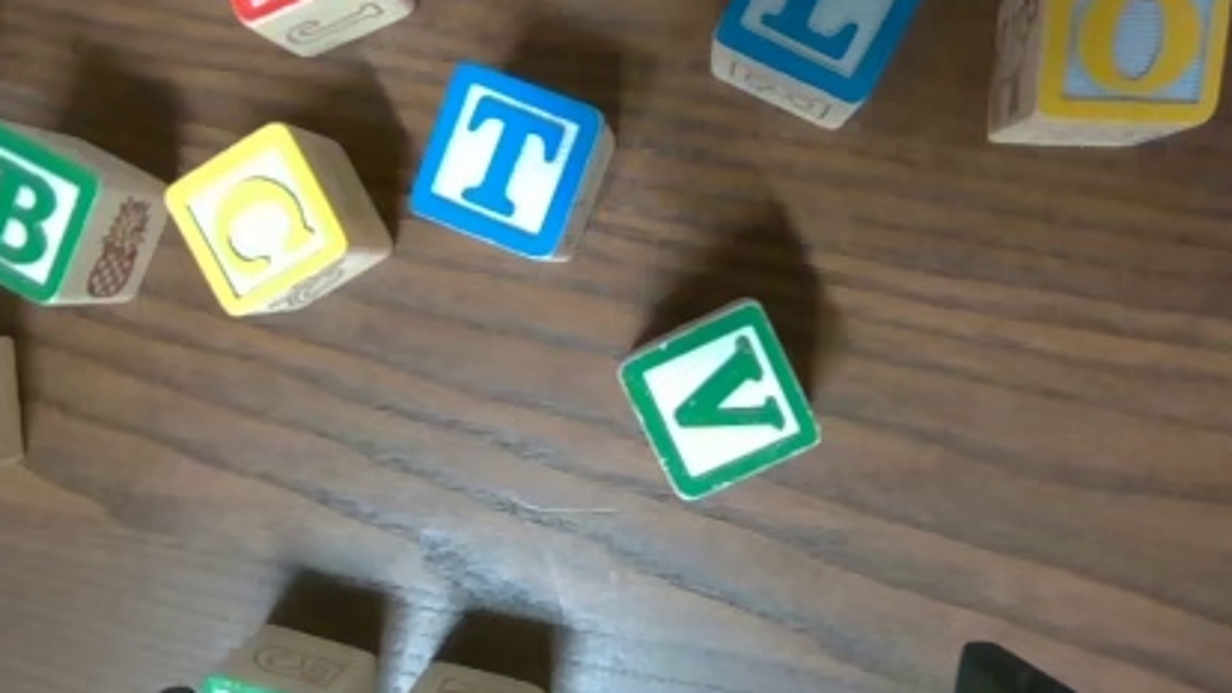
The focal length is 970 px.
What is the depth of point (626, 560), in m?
0.220
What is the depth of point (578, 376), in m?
0.216
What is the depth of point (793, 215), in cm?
20.5
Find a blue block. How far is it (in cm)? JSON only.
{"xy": [519, 150], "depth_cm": 18.2}
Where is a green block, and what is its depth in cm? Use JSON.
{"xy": [712, 382], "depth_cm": 18.2}
